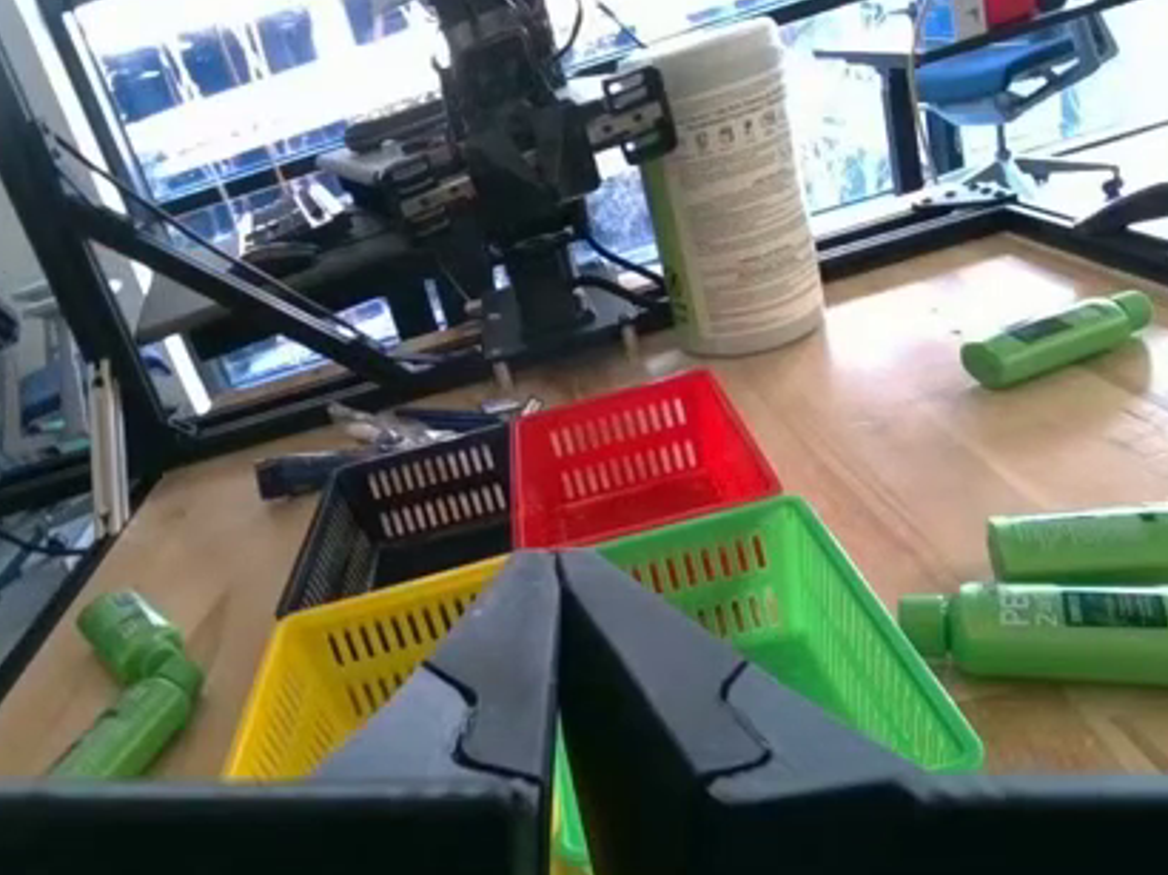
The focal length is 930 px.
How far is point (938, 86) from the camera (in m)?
2.562
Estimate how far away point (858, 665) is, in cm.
30.7
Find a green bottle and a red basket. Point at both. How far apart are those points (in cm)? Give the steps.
Green bottle: pixel (1069, 634), depth ≈ 30.4 cm
Red basket: pixel (633, 460), depth ≈ 51.8 cm
Offset in the image plane ≈ 12.0 cm
Depth offset = 51.8 - 30.4 = 21.4 cm
Distance = √(offset in the image plane² + depth offset²) = √(12.0² + 21.4²) = 24.5 cm
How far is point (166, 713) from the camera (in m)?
0.429
